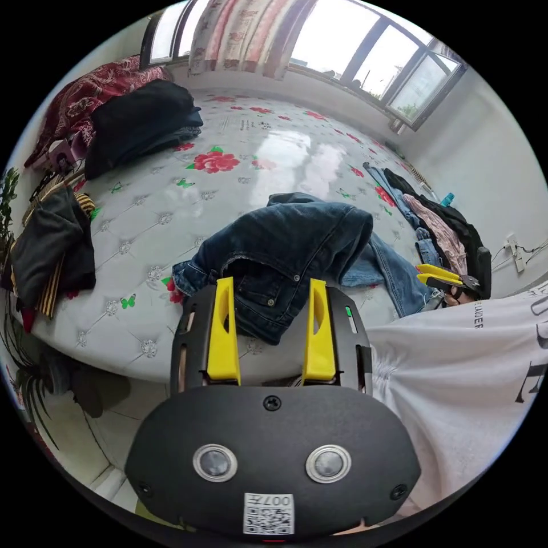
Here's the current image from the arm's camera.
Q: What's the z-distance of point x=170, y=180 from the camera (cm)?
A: Approximately 34.3 cm.
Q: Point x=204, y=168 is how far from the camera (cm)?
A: Approximately 38.7 cm.
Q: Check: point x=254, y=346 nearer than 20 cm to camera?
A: No.
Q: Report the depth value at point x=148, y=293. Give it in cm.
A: Approximately 24.5 cm.
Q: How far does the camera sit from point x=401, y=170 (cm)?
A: Approximately 97.6 cm.
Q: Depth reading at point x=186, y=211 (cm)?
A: Approximately 32.3 cm.
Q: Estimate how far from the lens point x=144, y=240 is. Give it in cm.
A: Approximately 27.5 cm.
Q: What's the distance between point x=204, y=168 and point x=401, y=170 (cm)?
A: Approximately 158.8 cm.
